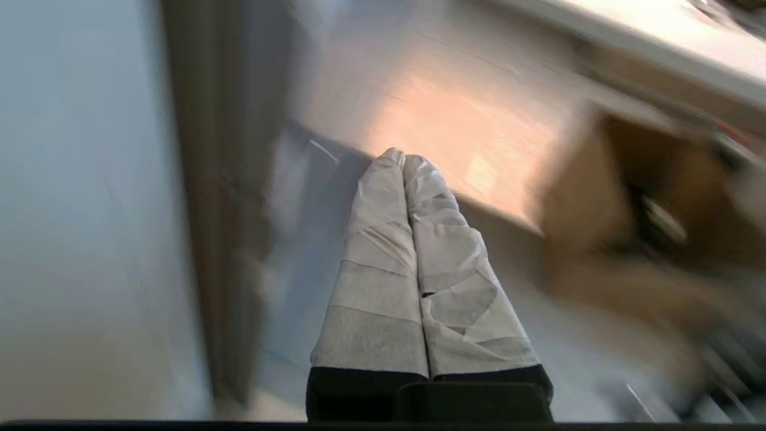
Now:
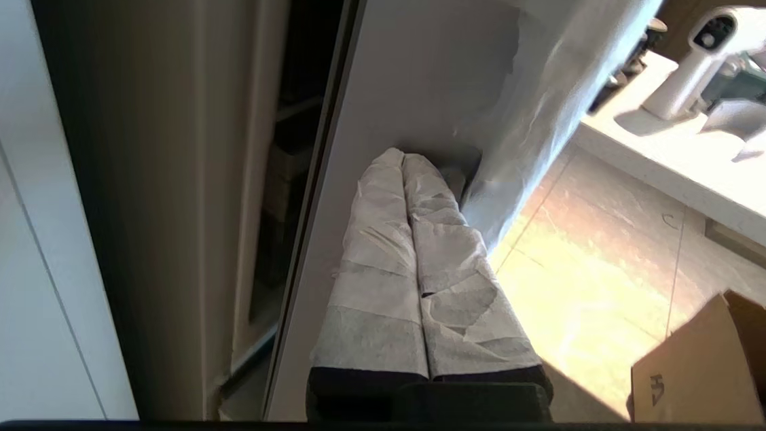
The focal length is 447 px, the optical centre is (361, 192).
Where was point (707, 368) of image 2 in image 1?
[583, 178]
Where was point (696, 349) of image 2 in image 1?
[576, 167]
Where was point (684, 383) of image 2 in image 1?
[569, 194]
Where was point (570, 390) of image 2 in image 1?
[484, 220]
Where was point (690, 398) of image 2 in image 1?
[573, 203]
